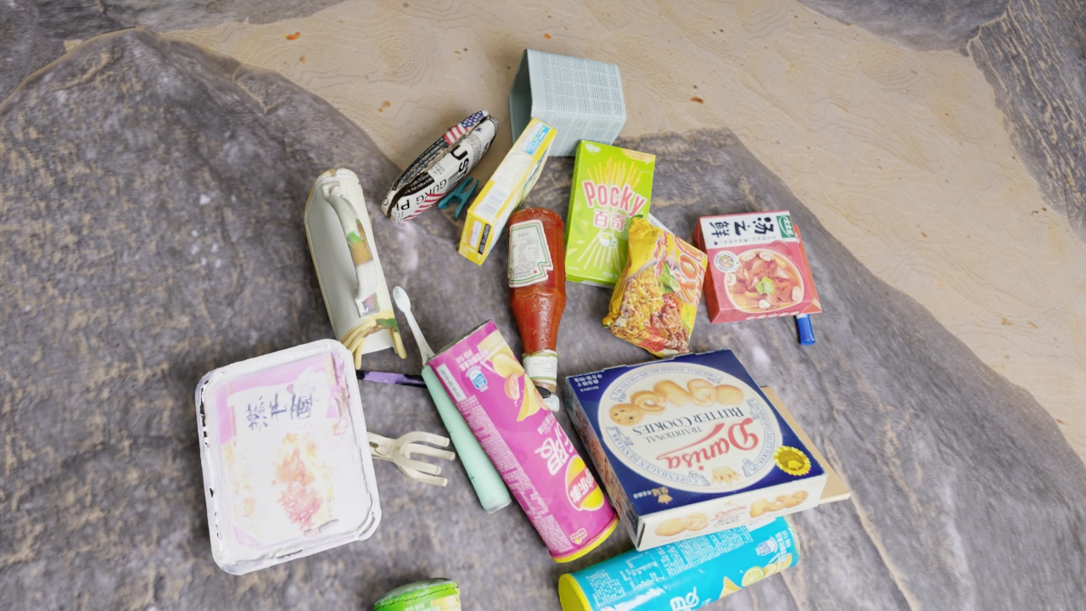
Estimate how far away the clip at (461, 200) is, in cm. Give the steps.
Opposite edges: (478, 179), (453, 217)
Real size across the view ≈ 4.8 cm
Size in pixels = √((478 − 453)² + (217 − 179)²) = 45 px
Focal length ≈ 780 px
Depth = focal length × real size ÷ size in pixels = 780 × 4.8 ÷ 45 = 83.2 cm
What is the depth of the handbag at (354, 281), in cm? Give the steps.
Opposite edges: (324, 171), (373, 352)
Real size across the view ≈ 16.6 cm
Size in pixels = √((373 − 324)² + (352 − 171)²) = 188 px
Depth = focal length × real size ÷ size in pixels = 780 × 16.6 ÷ 188 = 68.9 cm
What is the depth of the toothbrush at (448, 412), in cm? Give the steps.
Opposite edges: (392, 292), (500, 510)
Real size across the view ≈ 22.1 cm
Size in pixels = √((500 − 392)² + (510 − 292)²) = 243 px
Depth = focal length × real size ÷ size in pixels = 780 × 22.1 ÷ 243 = 70.9 cm
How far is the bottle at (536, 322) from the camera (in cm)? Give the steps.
Opposite edges: (549, 209), (549, 407)
Real size across the view ≈ 19.8 cm
Size in pixels = 407 − 209 = 198 px
Depth = focal length × real size ÷ size in pixels = 780 × 19.8 ÷ 198 = 78.0 cm
